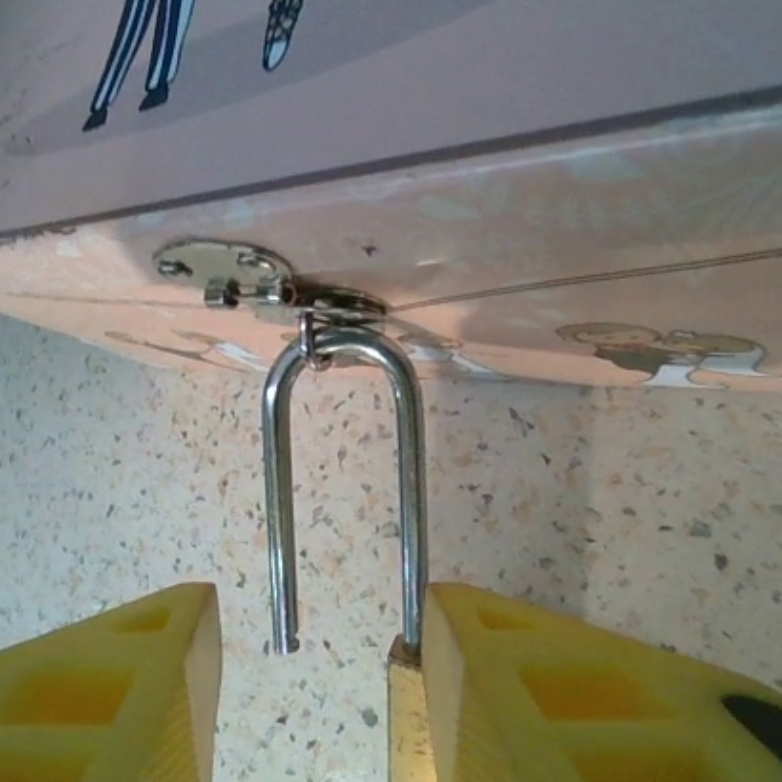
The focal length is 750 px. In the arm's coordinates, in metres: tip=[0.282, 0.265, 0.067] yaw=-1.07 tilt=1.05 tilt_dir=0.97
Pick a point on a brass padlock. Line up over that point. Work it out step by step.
Brass padlock: pixel (409, 739)
Going straight down, the gripper lands at: (518, 638)
Gap right in the image ≈ -0.012 m
Gap up in the image ≈ -0.015 m
Image right, in the arm's axes = (cos(yaw), sin(yaw)) = (cos(-1.07), sin(-1.07)) = (0.480, -0.877)
Image up, in the arm's axes = (-sin(yaw), cos(yaw)) = (0.877, 0.480)
Move = gap right × image right + gap up × image up = -0.012 × (0.480, -0.877) + (-0.015) × (0.877, 0.480) = (-0.019, 0.003) m
Goal = tip + move = (0.282, 0.265) + (-0.019, 0.003) = (0.263, 0.268) m
Distance to move = √((-0.019)² + 0.003²) = 0.019 m
Lined up to begin with (within 0.02 m)? 0.019 < 0.02, so yes
